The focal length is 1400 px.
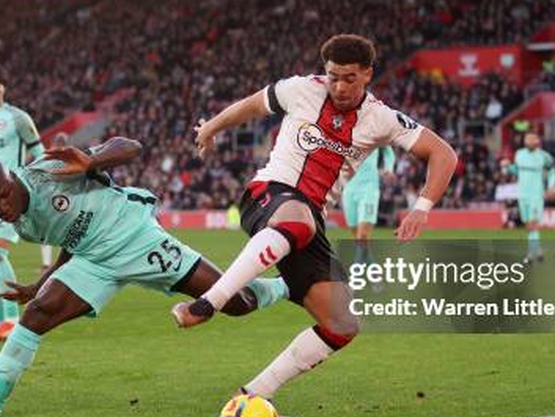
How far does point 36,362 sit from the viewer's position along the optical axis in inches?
433

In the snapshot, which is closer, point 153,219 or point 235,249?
point 153,219

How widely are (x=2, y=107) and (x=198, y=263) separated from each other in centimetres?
539

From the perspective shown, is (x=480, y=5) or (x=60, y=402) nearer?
(x=60, y=402)

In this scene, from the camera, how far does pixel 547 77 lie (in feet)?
138

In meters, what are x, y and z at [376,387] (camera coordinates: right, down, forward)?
(0.65, 1.18, 9.24)

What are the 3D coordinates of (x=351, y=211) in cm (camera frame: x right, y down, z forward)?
(98, 4, 1861)

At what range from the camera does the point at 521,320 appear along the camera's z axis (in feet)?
45.1

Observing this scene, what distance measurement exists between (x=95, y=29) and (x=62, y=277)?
49465 mm

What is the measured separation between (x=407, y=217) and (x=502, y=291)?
8971 mm

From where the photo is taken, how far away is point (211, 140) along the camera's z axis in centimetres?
770

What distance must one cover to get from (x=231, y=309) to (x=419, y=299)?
6697 millimetres

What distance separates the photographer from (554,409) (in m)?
8.20

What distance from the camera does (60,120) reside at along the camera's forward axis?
52168mm

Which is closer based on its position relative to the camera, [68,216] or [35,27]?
[68,216]

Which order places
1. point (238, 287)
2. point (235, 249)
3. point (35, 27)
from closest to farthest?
point (238, 287)
point (235, 249)
point (35, 27)

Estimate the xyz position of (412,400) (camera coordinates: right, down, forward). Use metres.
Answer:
(0.83, 1.18, 8.65)

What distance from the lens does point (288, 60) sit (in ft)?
156

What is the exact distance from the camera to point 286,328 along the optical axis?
13.7m

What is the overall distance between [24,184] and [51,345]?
5175 mm

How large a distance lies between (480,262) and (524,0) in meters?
28.3

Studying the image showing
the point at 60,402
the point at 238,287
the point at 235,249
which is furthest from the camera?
the point at 235,249

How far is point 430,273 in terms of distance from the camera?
54.9 ft
